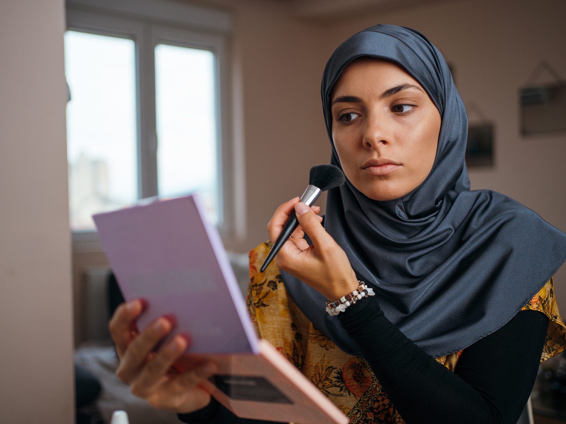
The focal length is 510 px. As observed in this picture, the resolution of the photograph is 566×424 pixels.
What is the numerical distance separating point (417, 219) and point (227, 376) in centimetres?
50

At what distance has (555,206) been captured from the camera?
3217mm

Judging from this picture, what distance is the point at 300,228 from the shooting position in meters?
0.82

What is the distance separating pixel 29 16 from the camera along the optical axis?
113cm

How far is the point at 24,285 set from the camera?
113cm

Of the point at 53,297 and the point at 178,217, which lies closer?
the point at 178,217

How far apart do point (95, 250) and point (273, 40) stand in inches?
85.8

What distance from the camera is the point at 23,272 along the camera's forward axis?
3.71ft

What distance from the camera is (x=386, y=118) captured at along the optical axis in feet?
2.82

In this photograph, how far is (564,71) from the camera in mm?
3158

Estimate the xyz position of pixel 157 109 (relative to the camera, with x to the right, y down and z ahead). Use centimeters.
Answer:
(-93, -76, 382)

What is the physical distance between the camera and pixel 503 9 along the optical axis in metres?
3.43

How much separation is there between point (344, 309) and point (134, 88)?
341cm

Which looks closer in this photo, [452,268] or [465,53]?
[452,268]

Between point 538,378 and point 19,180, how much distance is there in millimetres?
2035

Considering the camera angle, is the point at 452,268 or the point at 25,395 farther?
the point at 25,395

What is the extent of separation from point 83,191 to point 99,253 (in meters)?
0.43

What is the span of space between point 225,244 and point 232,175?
56 cm

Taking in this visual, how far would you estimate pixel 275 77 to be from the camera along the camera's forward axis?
4264 millimetres

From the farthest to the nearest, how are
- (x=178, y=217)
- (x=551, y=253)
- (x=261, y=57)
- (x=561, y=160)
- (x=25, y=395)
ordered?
(x=261, y=57)
(x=561, y=160)
(x=25, y=395)
(x=551, y=253)
(x=178, y=217)

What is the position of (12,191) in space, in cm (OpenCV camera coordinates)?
(-58, -4, 112)

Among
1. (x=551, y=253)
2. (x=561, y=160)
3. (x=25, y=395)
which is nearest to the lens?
(x=551, y=253)

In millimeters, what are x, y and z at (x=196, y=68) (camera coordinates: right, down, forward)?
(-680, -1133, 4076)
